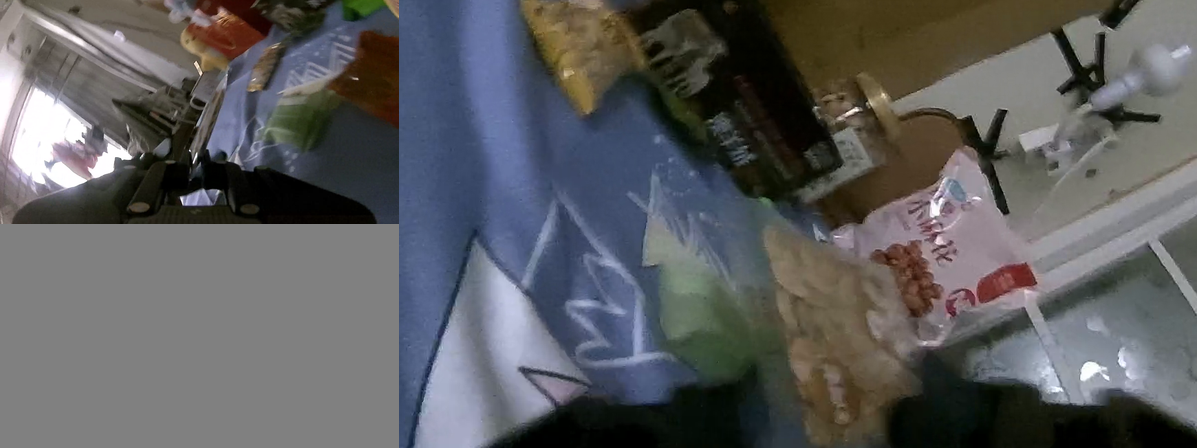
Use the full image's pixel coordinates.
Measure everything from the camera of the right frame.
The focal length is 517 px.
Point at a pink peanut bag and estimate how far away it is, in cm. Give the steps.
Location: (942, 256)
Endpoints: (904, 197), (983, 317)
Size in the image = √((983 - 904)² + (317 - 197)²) = 144 px
Actual size ≈ 19.2 cm
Distance = focal length × actual size / size in the image = 517 × 19.2 / 144 = 68.9 cm
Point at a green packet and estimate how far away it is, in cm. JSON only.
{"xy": [701, 318], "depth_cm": 20.7}
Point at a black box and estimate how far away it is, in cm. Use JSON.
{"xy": [736, 92], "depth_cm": 34.5}
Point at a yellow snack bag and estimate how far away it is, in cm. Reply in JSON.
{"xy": [577, 50], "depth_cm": 19.5}
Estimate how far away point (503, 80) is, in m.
0.148
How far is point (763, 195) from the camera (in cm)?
40.8
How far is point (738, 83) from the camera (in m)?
0.341
